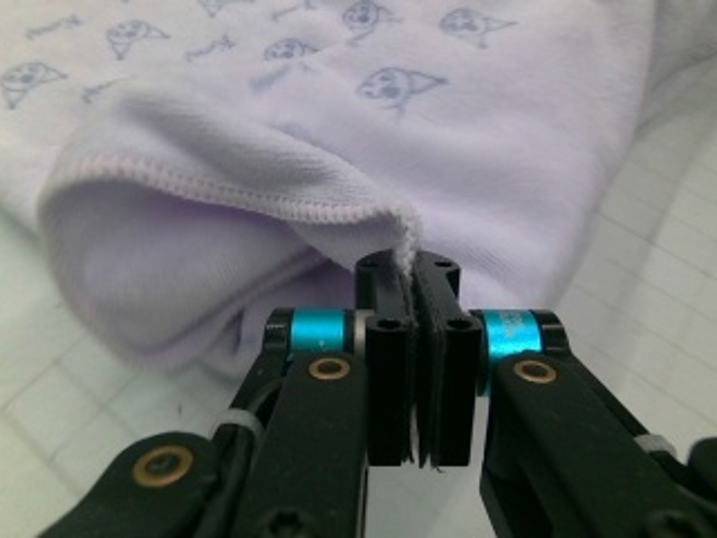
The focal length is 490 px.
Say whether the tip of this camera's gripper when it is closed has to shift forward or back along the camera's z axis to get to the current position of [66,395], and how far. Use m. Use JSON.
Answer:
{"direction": "forward", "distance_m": 0.039}

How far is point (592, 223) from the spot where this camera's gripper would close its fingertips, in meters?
0.129

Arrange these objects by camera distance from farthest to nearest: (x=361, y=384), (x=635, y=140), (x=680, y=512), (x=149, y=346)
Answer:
(x=635, y=140), (x=149, y=346), (x=361, y=384), (x=680, y=512)

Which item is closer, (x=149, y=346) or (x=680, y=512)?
(x=680, y=512)

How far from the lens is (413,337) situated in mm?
84

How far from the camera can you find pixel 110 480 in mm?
54

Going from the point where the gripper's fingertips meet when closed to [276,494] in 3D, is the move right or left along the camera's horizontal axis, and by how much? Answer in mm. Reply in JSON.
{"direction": "left", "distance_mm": 18}

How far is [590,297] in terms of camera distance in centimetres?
18.5

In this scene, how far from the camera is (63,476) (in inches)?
5.56

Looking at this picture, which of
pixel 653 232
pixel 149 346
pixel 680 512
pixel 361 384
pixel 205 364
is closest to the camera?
pixel 680 512

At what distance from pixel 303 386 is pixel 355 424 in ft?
0.036

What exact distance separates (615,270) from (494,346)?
5.32 inches

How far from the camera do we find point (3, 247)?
0.583 feet

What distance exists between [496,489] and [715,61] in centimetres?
29.9

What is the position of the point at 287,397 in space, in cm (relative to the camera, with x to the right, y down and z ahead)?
(-1.0, 1.8, 6.6)

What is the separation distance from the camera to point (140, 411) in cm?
15.2

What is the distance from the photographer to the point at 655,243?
200 mm

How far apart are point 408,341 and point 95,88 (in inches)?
8.43

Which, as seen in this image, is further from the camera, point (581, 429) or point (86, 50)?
point (86, 50)

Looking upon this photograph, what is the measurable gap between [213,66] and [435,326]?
20.5 centimetres

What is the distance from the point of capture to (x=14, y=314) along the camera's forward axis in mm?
165

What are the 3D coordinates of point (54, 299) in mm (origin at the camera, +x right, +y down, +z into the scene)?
(-107, 11, 169)

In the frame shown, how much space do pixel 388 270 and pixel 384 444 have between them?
0.035 meters

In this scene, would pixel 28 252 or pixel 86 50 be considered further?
pixel 86 50

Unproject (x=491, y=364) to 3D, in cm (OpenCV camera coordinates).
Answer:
(2.2, 1.6, 8.2)

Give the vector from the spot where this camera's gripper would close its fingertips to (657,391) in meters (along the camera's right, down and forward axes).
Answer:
(0.094, 0.035, 0.054)

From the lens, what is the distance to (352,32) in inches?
9.74
